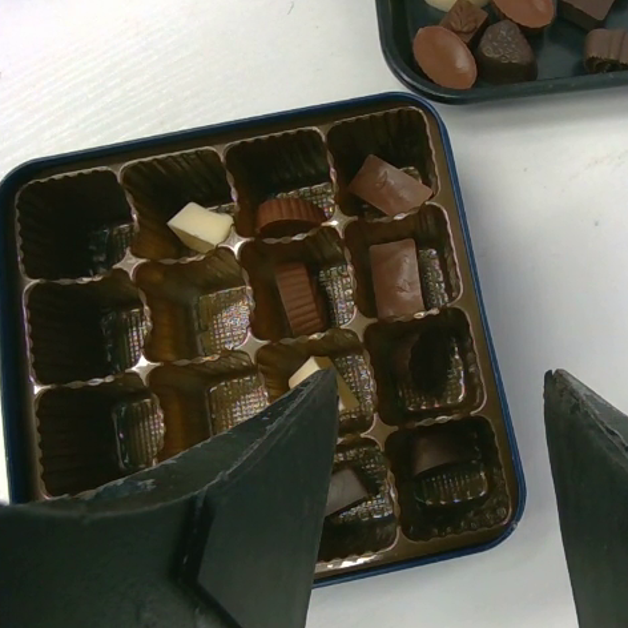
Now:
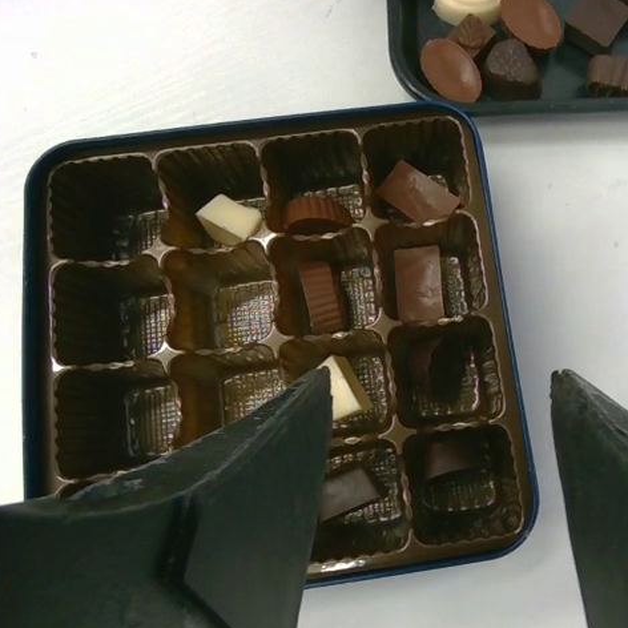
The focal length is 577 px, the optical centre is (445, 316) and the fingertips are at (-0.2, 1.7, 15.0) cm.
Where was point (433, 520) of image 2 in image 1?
[425, 515]
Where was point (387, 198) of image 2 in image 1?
[360, 194]
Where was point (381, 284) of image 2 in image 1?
[355, 281]
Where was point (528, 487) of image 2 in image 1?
[514, 478]
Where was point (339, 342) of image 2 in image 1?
[318, 343]
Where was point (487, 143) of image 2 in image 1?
[463, 130]
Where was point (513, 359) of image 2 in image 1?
[491, 349]
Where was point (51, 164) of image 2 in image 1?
[16, 184]
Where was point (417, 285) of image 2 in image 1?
[394, 280]
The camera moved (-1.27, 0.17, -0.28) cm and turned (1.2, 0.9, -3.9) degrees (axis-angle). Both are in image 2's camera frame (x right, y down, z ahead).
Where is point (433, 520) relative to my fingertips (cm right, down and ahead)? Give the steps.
In image 1: (425, 515)
Lens distortion: small
With the camera's turn undone = (425, 515) rotated by (-1.2, -0.9, 3.9) degrees = (402, 527)
Shift in x = 402 - 433 = -31 px
Pixels from centre = 402 - 445 = -43 px
Depth = (focal length * move right - pixels from centre * move ahead) / shift = (577 * (-1.27) - (-43) * (-0.28)) / (-31) = (-732.79 - 12.04) / (-31) = -744.83 / (-31) = 24.0 cm
Right of the camera = (x - centre x) * depth / focal length = (433 - 445) * 24.0 / 577 = -0.5 cm
Down from the camera = (y - centre y) * depth / focal length = (520 - 316) * 24.0 / 577 = 8.5 cm
From the fingertips = (right, down, depth) - fingertips = (-0.5, 8.5, 24.0) - (-0.2, 1.7, 15.0) = (-0.3, 6.8, 9.0) cm
Between the fingers? no
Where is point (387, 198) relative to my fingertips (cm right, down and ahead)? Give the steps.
In image 1: (360, 194)
Lens distortion: small
With the camera's turn undone = (360, 194) rotated by (-1.2, -0.9, 3.9) degrees = (359, 201)
Shift in x = 359 - 387 = -28 px
Pixels from centre = 359 - 445 = -86 px
Depth = (focal length * move right - pixels from centre * move ahead) / shift = (577 * (-1.27) - (-86) * (-0.28)) / (-28) = (-732.79 - 24.08) / (-28) = -756.87 / (-28) = 27.0 cm
Right of the camera = (x - centre x) * depth / focal length = (387 - 445) * 27.0 / 577 = -2.7 cm
Down from the camera = (y - centre y) * depth / focal length = (198 - 316) * 27.0 / 577 = -5.5 cm
From the fingertips = (right, down, depth) - fingertips = (-2.7, -5.5, 27.0) - (-0.2, 1.7, 15.0) = (-2.5, -7.2, 12.0) cm
Between the fingers? no
